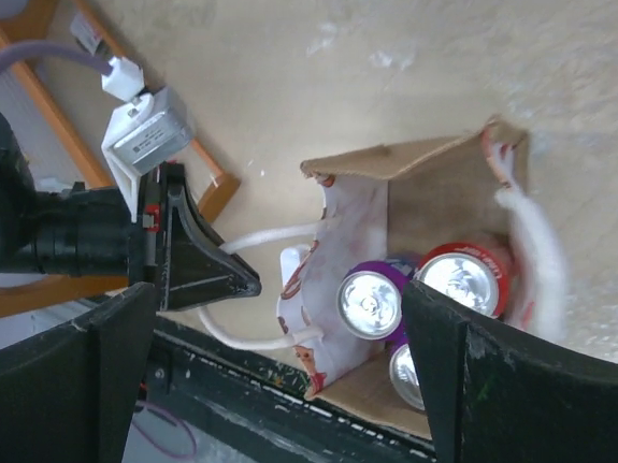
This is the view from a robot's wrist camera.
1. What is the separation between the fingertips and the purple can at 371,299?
193 millimeters.
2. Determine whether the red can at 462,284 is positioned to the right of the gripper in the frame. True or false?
True.
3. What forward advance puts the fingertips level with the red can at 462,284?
79 millimeters.
